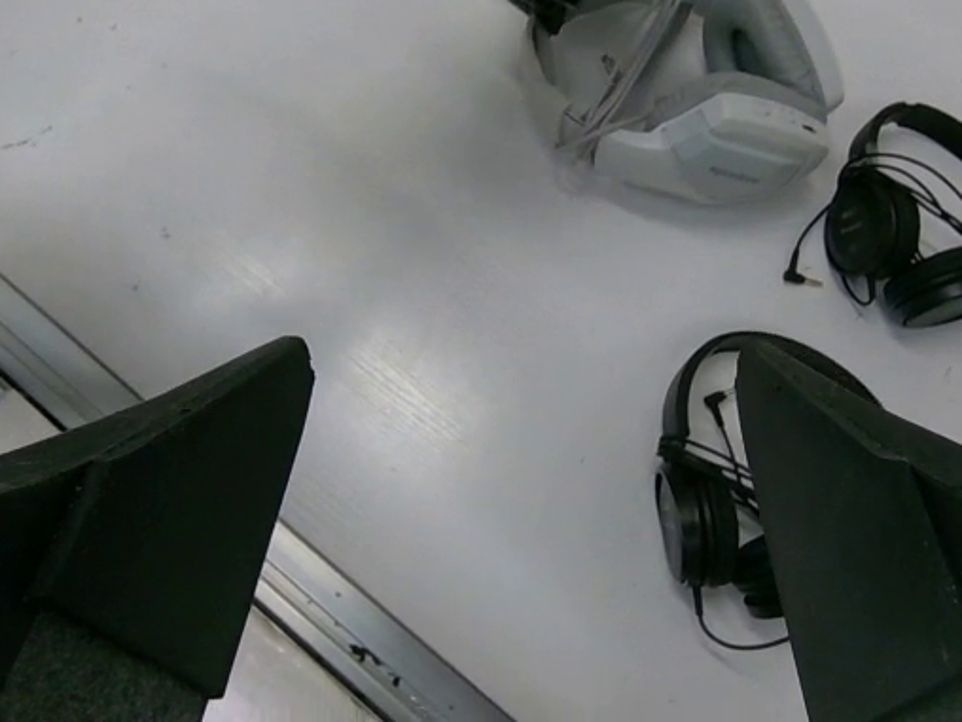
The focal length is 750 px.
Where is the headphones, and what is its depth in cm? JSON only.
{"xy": [741, 133], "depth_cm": 45.2}
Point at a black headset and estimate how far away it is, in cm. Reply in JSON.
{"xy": [703, 484], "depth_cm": 41.0}
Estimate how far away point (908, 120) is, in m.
0.555
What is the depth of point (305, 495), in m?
0.440
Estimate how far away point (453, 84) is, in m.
0.552
